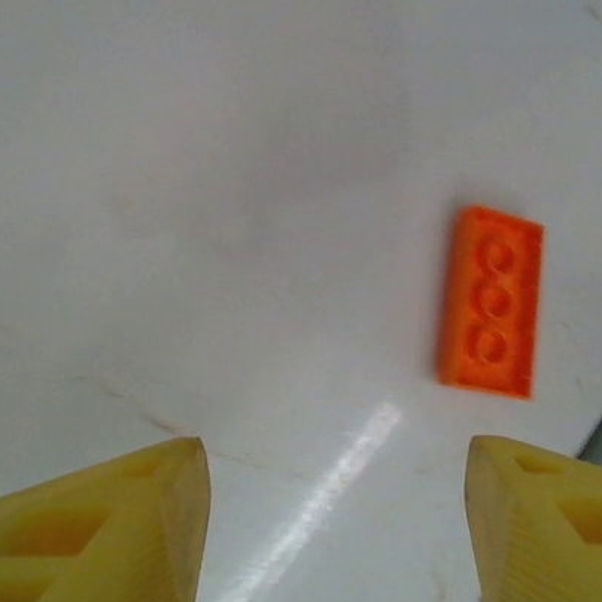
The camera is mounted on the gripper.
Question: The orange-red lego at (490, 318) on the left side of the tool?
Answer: no

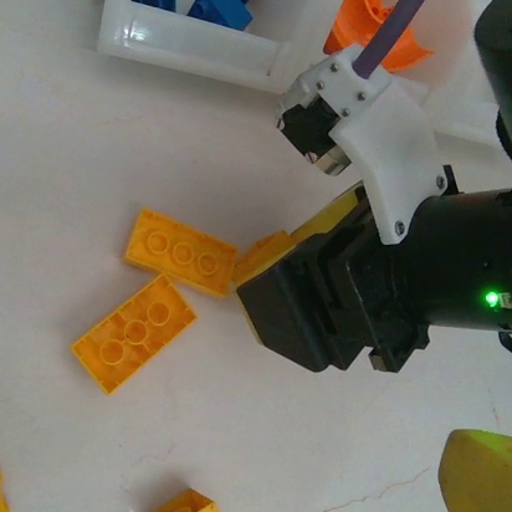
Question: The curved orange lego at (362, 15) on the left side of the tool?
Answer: no

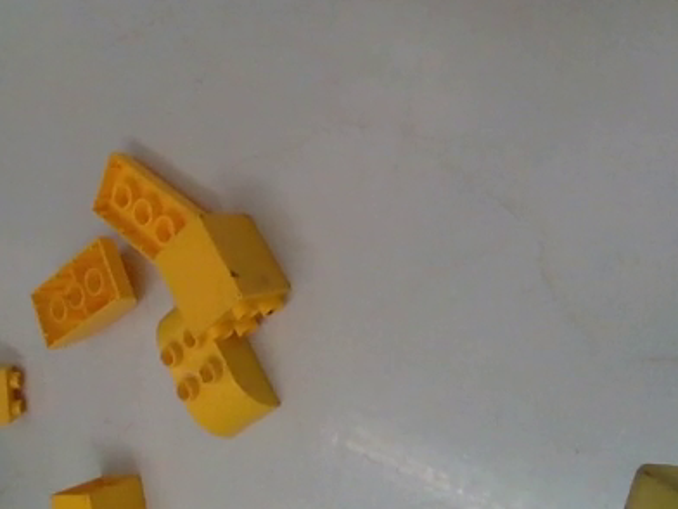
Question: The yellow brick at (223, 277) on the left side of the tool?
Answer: yes

